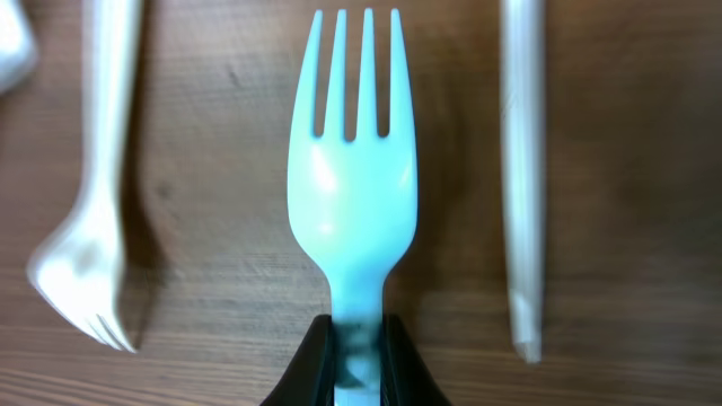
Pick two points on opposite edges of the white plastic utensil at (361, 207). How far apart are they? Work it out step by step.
Actual span ≈ 2.8 cm
Opposite edges: (289, 207), (416, 207)
Span in pixels = 416 - 289 = 127 px
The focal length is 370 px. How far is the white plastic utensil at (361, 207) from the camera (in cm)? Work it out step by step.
Distance = focal length * actual span / span in pixels = 370 * 2.8 / 127 = 8.2 cm
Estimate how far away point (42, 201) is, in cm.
12.4
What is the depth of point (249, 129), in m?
0.101
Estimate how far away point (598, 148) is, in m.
0.086
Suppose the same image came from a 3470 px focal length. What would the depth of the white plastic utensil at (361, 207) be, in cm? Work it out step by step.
Distance = focal length * actual span / span in pixels = 3470 * 2.8 / 127 = 76.5 cm
